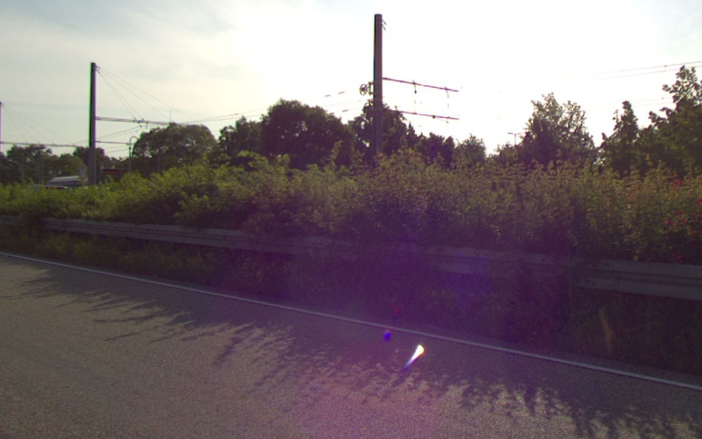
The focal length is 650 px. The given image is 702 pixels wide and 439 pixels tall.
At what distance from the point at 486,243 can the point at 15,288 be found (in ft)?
24.2

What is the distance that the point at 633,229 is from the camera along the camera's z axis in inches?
242

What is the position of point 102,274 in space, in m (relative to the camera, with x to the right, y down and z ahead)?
(-4.19, 0.89, 11.65)

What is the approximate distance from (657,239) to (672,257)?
0.33m

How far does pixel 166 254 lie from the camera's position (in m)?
11.9

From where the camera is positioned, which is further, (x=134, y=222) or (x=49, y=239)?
(x=49, y=239)

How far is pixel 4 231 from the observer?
17116 millimetres

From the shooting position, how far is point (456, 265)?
7271mm

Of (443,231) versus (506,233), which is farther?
(443,231)

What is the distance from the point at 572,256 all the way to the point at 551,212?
47 cm

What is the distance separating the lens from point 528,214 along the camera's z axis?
275 inches

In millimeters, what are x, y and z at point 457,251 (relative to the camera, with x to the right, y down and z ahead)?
(1219, 352, 7307)

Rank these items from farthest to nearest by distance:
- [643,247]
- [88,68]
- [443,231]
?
1. [88,68]
2. [443,231]
3. [643,247]

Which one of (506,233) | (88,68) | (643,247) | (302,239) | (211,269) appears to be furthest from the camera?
(88,68)

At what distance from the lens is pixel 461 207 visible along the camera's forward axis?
23.9 feet

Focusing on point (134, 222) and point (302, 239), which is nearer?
point (302, 239)

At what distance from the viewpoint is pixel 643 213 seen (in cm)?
663

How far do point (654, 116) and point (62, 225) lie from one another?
46.3 metres

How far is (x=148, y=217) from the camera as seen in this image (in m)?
12.7

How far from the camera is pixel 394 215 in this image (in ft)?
25.7

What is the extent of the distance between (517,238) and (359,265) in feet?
7.97

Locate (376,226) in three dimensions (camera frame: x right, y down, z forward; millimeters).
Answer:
(337, 88, 8211)

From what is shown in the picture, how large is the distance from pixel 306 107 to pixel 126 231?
40.9 metres
